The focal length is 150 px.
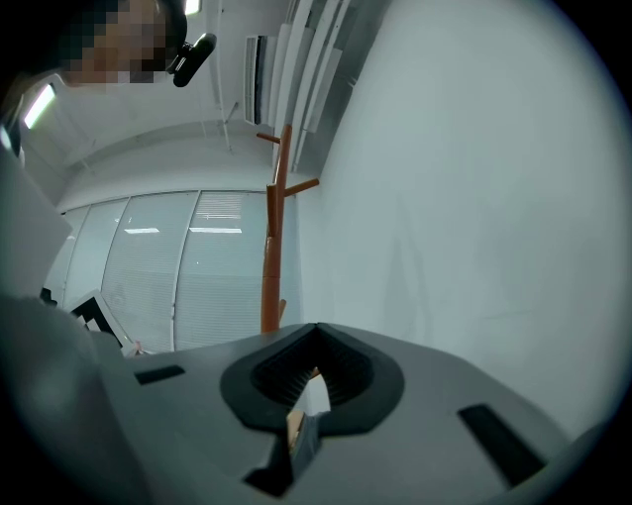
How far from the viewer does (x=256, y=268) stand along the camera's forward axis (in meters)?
1.009

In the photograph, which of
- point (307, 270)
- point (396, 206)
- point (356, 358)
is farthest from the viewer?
point (307, 270)

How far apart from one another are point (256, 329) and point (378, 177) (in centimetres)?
110.8

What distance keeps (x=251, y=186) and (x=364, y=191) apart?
102.3 cm

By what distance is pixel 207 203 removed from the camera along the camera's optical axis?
1.077 meters

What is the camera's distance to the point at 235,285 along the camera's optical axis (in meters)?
0.931

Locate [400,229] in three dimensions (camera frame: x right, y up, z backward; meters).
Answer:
(0.314, 0.086, -0.508)

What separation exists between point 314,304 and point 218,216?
101.5 centimetres

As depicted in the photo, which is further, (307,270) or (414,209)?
(307,270)

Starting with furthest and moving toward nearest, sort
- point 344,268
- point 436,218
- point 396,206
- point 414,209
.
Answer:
point 344,268
point 396,206
point 414,209
point 436,218

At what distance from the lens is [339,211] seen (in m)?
0.997

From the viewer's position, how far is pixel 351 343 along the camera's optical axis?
0.076m

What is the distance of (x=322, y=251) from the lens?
115.9 cm

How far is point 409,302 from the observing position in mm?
453

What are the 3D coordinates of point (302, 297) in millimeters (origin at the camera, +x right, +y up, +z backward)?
(-91, -307, -994)

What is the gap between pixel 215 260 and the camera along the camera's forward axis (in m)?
0.948

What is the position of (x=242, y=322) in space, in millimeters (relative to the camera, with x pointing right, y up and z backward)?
(-475, -452, -862)

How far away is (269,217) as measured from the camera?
0.219 m

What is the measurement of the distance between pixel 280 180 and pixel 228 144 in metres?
1.642

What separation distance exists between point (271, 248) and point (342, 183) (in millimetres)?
909

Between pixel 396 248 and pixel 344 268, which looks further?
pixel 344 268

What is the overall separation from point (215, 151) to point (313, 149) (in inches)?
44.34

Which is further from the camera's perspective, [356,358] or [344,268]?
[344,268]
